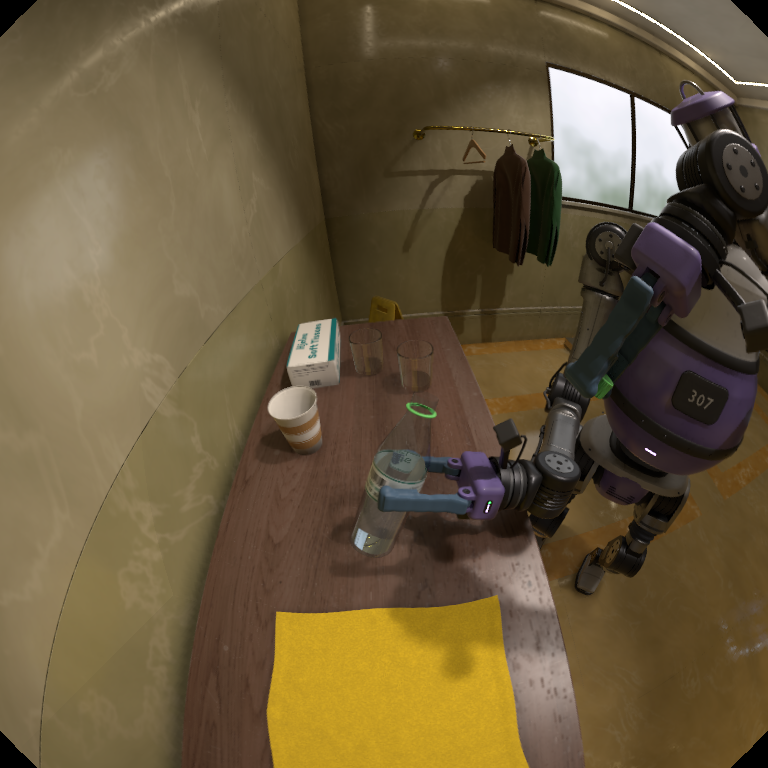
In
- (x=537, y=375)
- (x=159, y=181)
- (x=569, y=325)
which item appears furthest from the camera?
(x=569, y=325)

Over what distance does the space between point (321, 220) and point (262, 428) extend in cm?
157.8

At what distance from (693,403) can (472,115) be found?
6.754ft

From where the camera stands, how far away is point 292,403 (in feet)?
1.900

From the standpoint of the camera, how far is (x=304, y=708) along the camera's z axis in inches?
8.81

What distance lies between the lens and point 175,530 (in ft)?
1.188

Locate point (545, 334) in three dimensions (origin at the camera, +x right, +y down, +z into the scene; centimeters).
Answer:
(140.5, -43.1, 244.2)

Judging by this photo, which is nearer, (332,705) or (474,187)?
(332,705)

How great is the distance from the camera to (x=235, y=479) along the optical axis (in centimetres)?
53.6

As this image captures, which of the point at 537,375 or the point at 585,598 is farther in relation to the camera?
the point at 537,375

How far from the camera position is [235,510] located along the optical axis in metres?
0.480

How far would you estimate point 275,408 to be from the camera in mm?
548

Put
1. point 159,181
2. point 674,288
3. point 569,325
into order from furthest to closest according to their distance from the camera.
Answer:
point 569,325 > point 159,181 > point 674,288

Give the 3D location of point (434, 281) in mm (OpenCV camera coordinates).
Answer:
(368, -747, 2170)

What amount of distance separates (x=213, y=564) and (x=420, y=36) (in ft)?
8.579

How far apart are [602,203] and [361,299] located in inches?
82.65

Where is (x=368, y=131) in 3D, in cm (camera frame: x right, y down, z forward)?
(-9.7, -158.5, 150.7)

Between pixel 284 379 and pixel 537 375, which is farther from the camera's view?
pixel 537 375

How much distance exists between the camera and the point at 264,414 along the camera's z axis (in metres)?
0.682

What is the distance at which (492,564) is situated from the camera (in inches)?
14.74

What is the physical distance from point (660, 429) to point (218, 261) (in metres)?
0.967

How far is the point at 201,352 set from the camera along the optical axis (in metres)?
0.508

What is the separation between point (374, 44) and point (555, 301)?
236.3 centimetres
